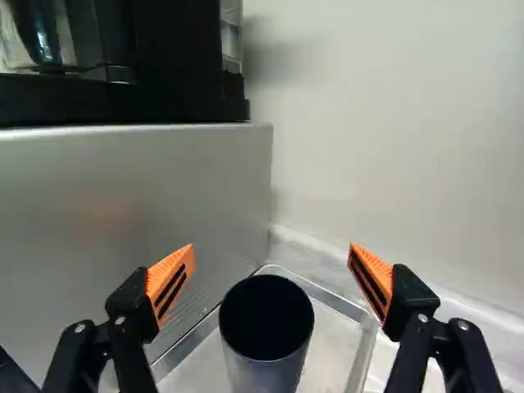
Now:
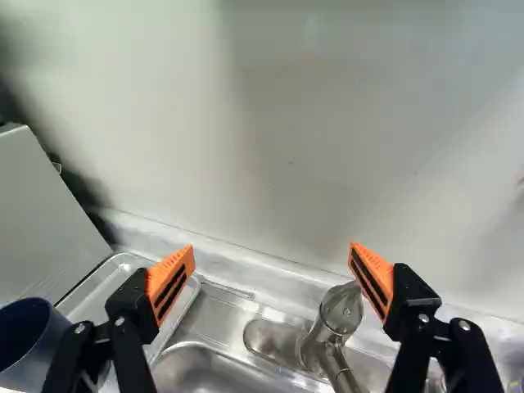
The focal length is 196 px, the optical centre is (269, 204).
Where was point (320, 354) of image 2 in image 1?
out of view
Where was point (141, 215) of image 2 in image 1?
[301, 229]
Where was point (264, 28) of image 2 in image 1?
out of view
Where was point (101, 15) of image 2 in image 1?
[386, 37]
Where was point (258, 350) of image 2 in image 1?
out of view
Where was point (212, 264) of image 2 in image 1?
hidden
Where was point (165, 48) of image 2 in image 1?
[451, 61]
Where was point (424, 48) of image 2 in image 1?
out of view
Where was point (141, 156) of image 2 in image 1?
[347, 165]
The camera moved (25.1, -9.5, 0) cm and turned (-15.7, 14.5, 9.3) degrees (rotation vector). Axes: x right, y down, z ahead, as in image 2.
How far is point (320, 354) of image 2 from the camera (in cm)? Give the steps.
In image 1: out of view, so can't triangulate
Depth: about 24.9 cm
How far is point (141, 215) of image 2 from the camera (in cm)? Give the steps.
In image 1: (301, 229)
Lens distortion: small
With the camera's turn undone = (301, 229) rotated by (15.7, -14.5, -9.3) degrees = (250, 173)
Disparity in x = 250 - 141 = 109 px
Pixels from centre = 250 - 269 = -19 px
Depth = (focal length * move right - pixels from centre * move ahead) / disparity = (196 * 25.1 - (-19) * 0) / 109 = (4919.6 - 0) / 109 = 4919.6 / 109 = 45.1 cm
